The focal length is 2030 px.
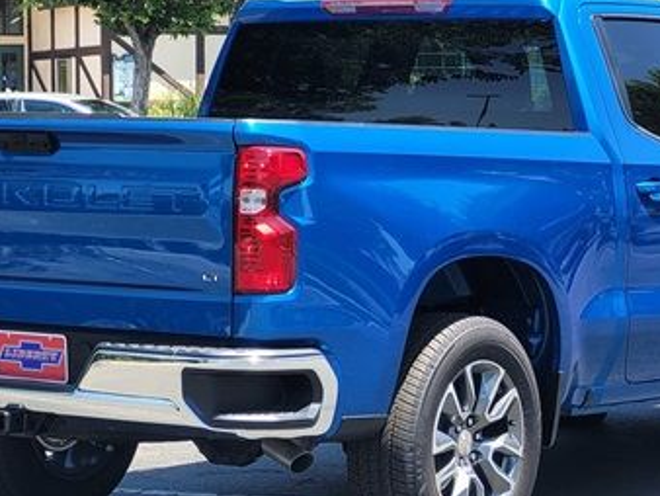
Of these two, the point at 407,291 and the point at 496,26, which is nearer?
the point at 407,291

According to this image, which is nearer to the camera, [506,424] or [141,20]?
[506,424]

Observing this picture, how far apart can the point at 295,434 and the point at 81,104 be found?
26.1 metres

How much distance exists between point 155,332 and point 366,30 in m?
2.15

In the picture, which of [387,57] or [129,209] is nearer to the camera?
[129,209]

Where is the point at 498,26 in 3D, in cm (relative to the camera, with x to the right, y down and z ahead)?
(65, -85, 780)

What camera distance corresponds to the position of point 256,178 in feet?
20.2

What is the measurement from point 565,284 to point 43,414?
191cm

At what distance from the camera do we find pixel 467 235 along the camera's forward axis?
678 centimetres

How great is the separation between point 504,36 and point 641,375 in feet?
4.62

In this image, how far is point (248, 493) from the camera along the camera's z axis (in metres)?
8.46

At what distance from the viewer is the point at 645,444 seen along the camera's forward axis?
9804 mm

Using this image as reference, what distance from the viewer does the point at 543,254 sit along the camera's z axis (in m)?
7.12

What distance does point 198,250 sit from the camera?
6.25 m

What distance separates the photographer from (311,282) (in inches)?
247

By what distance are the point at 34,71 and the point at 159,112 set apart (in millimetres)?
17246

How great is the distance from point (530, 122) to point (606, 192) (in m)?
0.48

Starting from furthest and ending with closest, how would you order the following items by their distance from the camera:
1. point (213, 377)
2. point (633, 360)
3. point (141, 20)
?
point (141, 20) → point (633, 360) → point (213, 377)

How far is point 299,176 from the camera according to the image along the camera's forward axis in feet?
20.3

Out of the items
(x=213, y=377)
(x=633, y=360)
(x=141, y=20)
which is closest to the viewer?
(x=213, y=377)

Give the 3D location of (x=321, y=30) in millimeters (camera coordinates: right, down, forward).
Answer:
(-35, -873, 8162)

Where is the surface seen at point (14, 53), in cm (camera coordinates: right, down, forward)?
(-805, -496, 5232)

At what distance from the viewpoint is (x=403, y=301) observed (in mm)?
6580
